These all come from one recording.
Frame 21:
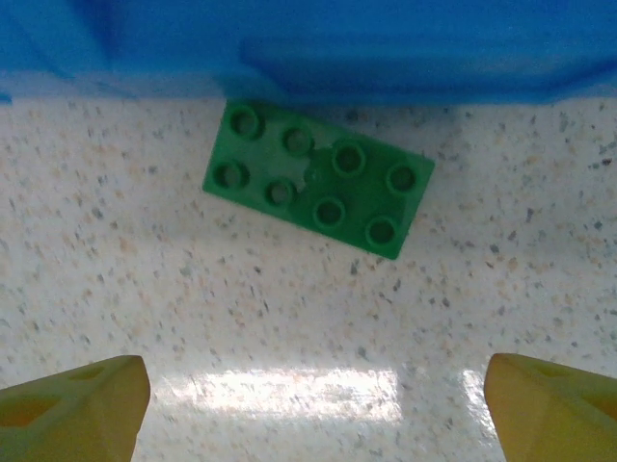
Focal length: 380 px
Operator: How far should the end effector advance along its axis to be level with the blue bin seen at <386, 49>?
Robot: 0.01 meters.
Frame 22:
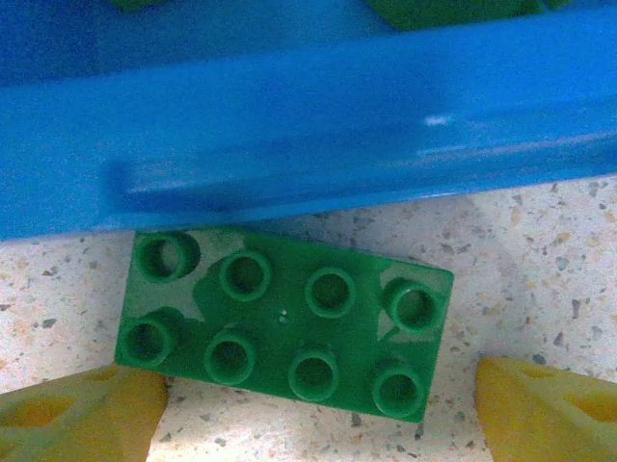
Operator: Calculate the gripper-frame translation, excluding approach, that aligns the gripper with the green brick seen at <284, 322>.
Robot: Left by 0.01 meters, then up by 0.02 meters.
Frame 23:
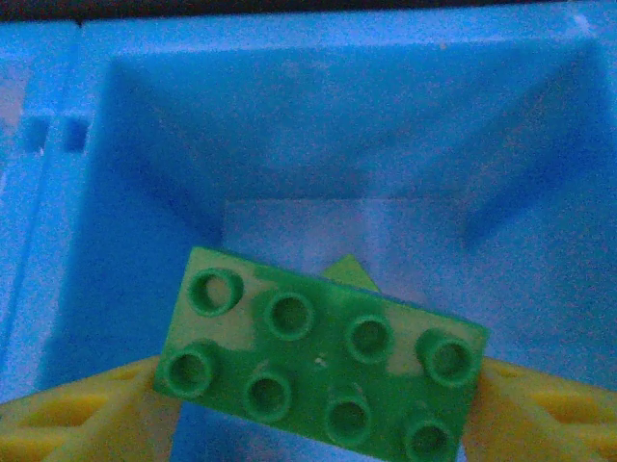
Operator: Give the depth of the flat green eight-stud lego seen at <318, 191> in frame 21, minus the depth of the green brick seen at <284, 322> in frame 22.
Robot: 0.04 meters.
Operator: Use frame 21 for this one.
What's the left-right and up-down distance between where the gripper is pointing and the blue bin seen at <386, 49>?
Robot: Right by 0.01 meters, then up by 0.07 meters.
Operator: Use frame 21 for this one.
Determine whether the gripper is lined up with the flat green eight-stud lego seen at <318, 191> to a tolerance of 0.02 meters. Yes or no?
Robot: No.
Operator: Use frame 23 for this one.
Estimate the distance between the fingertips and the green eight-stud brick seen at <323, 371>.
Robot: 0.02 meters.
